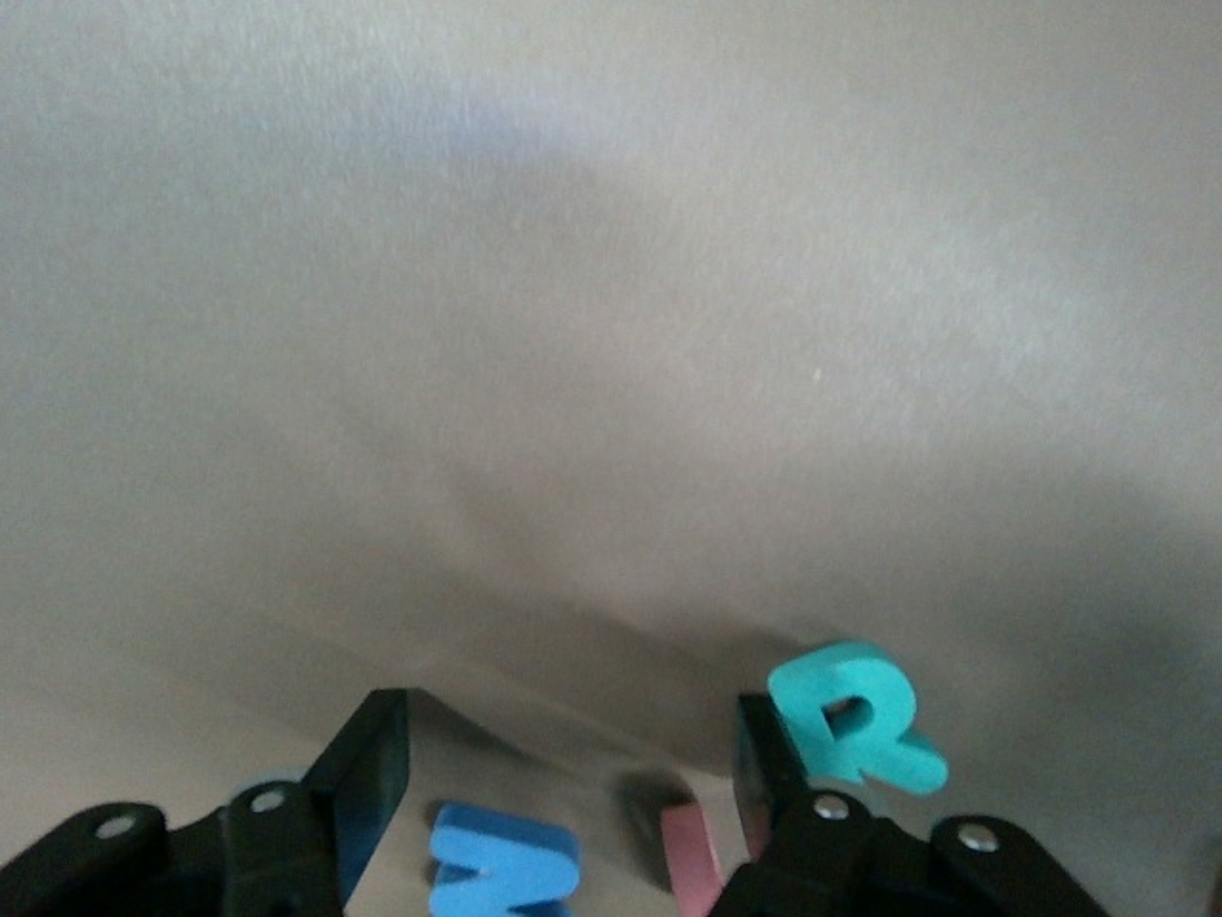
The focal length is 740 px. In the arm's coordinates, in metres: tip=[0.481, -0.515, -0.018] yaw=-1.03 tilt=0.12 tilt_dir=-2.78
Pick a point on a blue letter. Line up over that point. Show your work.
Blue letter: at (501, 866)
Going straight down, the gripper lands at: (570, 746)
Gap right in the picture ≈ -0.014 m
Gap up in the picture ≈ -0.017 m
Picture right, in the arm's axes = (cos(yaw), sin(yaw)) = (cos(-1.03), sin(-1.03)) = (0.515, -0.857)
Picture up, in the arm's axes = (-sin(yaw), cos(yaw)) = (0.857, 0.515)
Move = gap right × picture right + gap up × picture up = -0.014 × (0.515, -0.857) + (-0.017) × (0.857, 0.515) = (-0.022, 0.003) m
Goal = tip + move = (0.481, -0.515) + (-0.022, 0.003) = (0.459, -0.512) m
Length of the move = √((-0.022)² + 0.003²) = 0.022 m
Already lined up (within 0.02 m)? 0.022 ≥ 0.02, so no
